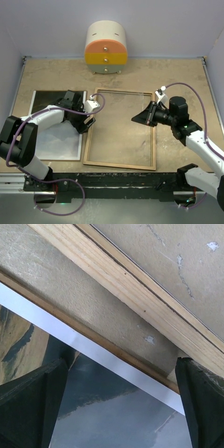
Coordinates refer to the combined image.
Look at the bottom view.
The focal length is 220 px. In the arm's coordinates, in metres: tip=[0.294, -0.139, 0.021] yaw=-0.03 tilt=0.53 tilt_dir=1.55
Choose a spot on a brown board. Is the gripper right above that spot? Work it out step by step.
Brown board: pixel (82, 326)
Where the gripper would land: (122, 360)
Gap right in the image ≈ -0.026 m
Gap up in the image ≈ 0.024 m
Image right, in the arm's axes = (cos(yaw), sin(yaw)) = (cos(-0.03), sin(-0.03)) = (1.000, -0.030)
Image up, in the arm's axes = (-sin(yaw), cos(yaw)) = (0.030, 1.000)
Move = gap right * image right + gap up * image up = -0.026 * (1.000, -0.030) + 0.024 * (0.030, 1.000) = (-0.025, 0.025) m
Target = tip + move = (0.294, -0.139) + (-0.025, 0.025) = (0.269, -0.114) m
Length of the move = sqrt((-0.025)^2 + 0.025^2) = 0.035 m
Lined up (within 0.02 m)? 0.035 >= 0.02, so no
